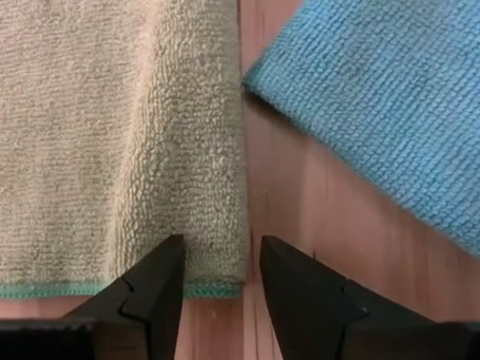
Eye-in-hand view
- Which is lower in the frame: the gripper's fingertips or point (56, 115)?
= the gripper's fingertips
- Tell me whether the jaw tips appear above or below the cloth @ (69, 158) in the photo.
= below
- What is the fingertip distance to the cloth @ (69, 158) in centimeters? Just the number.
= 7.2
